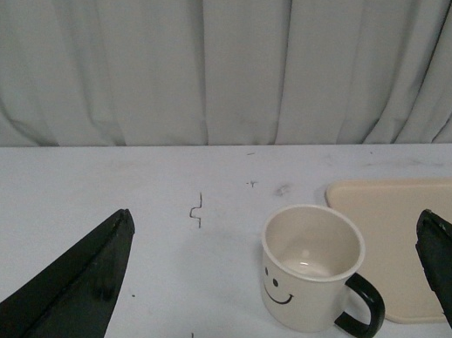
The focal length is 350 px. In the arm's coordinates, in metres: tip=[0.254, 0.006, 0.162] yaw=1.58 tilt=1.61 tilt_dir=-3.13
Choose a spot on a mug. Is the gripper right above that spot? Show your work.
Mug: at (312, 245)
Going straight down, the gripper lands: below the picture
Offset right in the picture: about 0.084 m
Offset up in the picture: about 0.212 m
Picture right, in the arm's axes = (cos(yaw), sin(yaw)) = (cos(1.58), sin(1.58)) = (-0.009, 1.000)
Picture up, in the arm's axes = (-sin(yaw), cos(yaw)) = (-1.000, -0.009)
Move = offset right * picture right + offset up * picture up = 0.084 * (-0.009, 1.000) + 0.212 * (-1.000, -0.009) = (-0.213, 0.082) m
Goal = tip + move = (0.254, 0.006) + (-0.213, 0.082) = (0.041, 0.088) m
Length of the move = sqrt((-0.213)^2 + 0.082^2) = 0.228 m
Lined up (within 0.02 m)? 0.228 >= 0.02, so no
